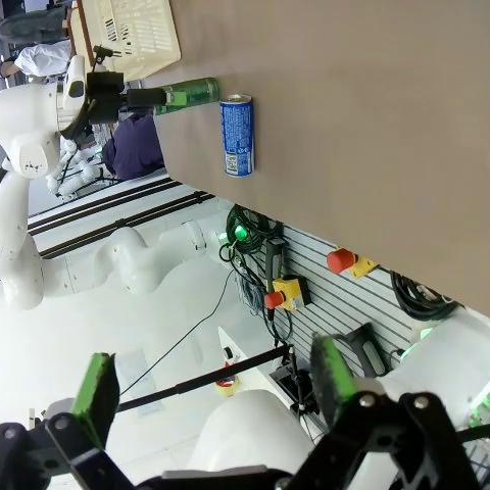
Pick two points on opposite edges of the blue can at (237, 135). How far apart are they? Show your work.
True span ≈ 5.1 cm
Edge pixels: (222, 136), (253, 135)
Span in the image = √((253 − 222)² + (136 − 135)²) = 31 px
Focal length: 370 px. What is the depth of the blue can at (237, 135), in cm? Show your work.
Distance from the camera = focal length × true span ÷ span in the image = 370 × 5.1 ÷ 31 = 60.9 cm
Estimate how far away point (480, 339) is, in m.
0.404
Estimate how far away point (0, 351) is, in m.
1.551
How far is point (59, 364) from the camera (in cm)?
163.7
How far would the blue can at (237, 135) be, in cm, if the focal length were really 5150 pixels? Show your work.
Distance from the camera = focal length × true span ÷ span in the image = 5150 × 5.1 ÷ 31 = 847.3 cm
